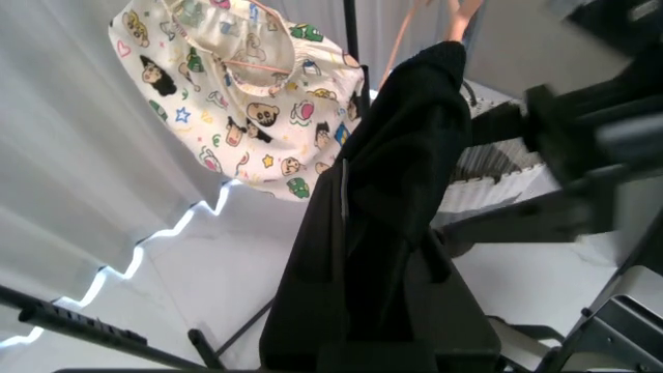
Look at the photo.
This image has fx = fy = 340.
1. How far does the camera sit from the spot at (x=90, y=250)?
roughly 1269 millimetres
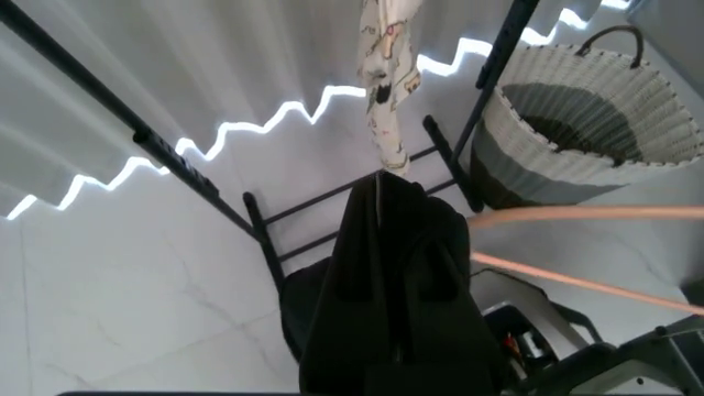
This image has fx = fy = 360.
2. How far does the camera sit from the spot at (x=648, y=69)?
roughly 883 millimetres
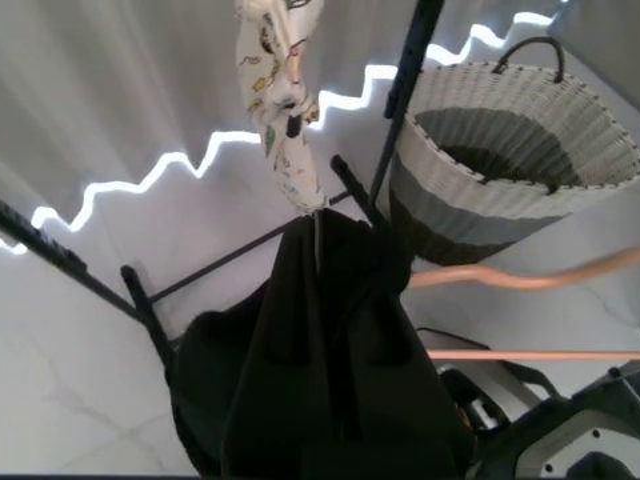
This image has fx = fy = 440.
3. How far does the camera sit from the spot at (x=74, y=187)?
roughly 1297 millimetres
